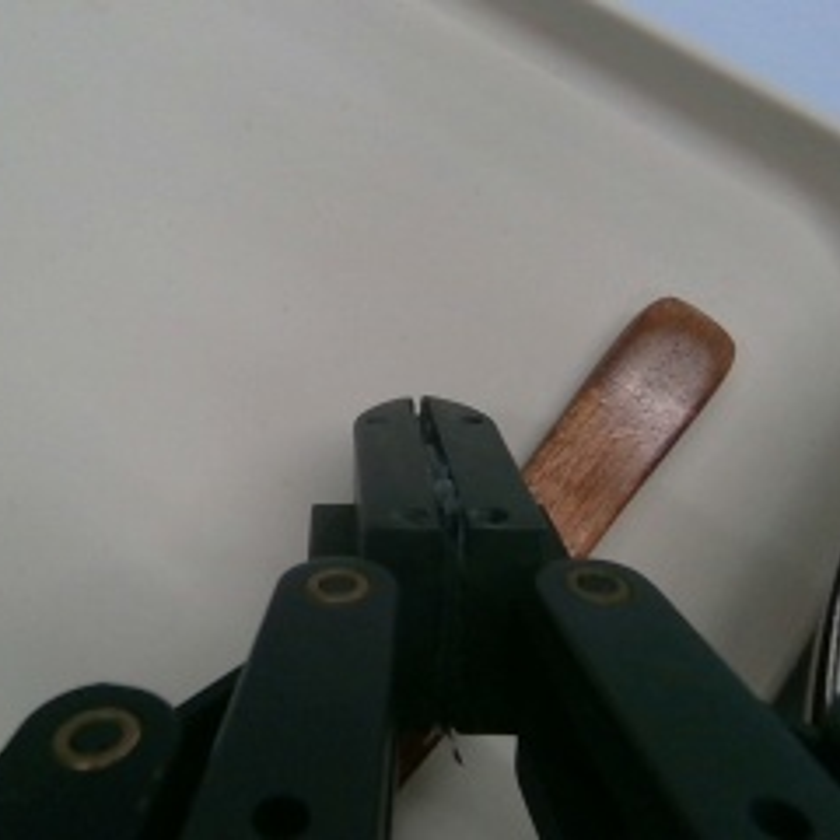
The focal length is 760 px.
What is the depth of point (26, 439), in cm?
12.4
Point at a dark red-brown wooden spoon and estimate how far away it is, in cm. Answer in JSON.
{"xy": [631, 421], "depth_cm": 11.3}
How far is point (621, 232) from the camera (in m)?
0.130
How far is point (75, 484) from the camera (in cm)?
12.1
